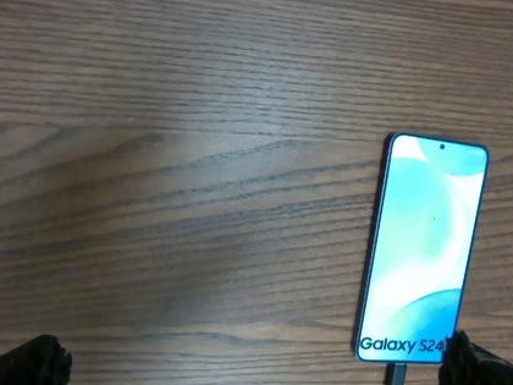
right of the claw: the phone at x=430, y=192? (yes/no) yes
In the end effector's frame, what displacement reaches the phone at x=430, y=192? right 0.116 m; down 0.029 m; forward 0.176 m
